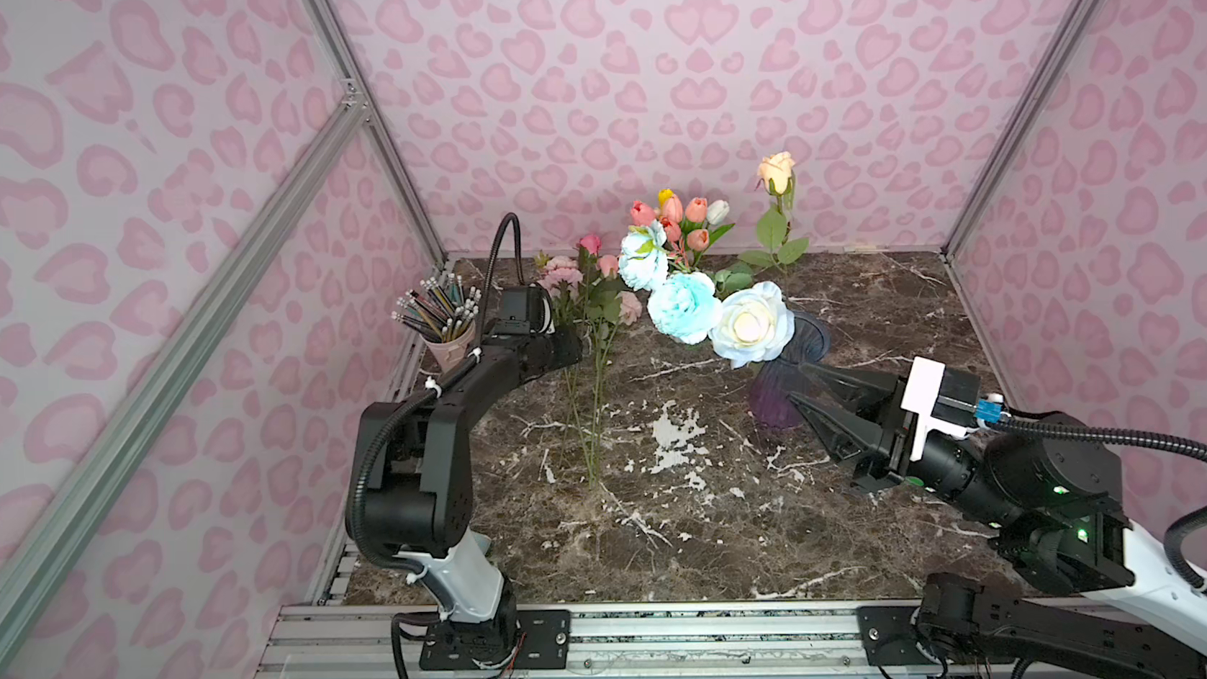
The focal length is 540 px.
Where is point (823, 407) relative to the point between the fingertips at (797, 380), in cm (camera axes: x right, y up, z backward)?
1.6, -1.8, 2.4
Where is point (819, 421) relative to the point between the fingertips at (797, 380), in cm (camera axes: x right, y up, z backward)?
1.9, -3.6, 0.2
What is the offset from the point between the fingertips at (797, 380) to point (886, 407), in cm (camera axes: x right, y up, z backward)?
7.3, -2.1, 1.4
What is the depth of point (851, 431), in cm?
43.5
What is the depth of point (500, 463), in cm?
92.3
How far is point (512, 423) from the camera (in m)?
0.976
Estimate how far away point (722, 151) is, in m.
1.082
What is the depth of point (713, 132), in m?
1.048
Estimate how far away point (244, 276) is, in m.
0.674
